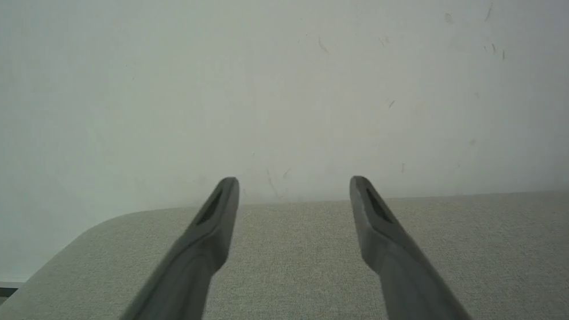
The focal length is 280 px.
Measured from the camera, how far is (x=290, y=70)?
18.45 inches

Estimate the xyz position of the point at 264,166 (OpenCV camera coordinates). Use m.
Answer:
(-0.039, 0.012, 0.564)

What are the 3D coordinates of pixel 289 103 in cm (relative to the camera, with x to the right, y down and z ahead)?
(0.9, -10.1, 49.7)

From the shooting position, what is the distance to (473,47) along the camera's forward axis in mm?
424

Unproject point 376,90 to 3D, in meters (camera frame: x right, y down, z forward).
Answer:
(0.159, -0.120, 0.472)

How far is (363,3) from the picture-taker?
41.0 cm

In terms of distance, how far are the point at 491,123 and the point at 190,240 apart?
1.891 ft

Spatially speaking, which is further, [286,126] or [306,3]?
[286,126]

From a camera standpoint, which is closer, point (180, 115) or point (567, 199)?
point (567, 199)

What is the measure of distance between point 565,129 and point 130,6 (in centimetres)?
79.7

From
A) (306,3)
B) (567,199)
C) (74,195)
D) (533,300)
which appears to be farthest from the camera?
(74,195)

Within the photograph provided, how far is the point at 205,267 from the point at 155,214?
0.453m

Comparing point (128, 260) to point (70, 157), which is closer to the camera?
point (128, 260)

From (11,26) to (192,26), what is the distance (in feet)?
1.064

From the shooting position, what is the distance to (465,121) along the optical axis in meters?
0.484

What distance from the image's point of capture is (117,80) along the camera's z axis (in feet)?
1.659

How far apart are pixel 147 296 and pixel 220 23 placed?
0.460 meters

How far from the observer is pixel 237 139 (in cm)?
54.1

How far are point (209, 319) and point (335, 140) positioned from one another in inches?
13.97

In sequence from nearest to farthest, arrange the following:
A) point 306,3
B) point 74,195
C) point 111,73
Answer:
point 306,3 → point 111,73 → point 74,195

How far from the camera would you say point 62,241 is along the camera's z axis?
70.5 centimetres

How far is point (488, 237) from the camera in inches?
11.29

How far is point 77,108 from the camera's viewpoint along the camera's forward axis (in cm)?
53.9
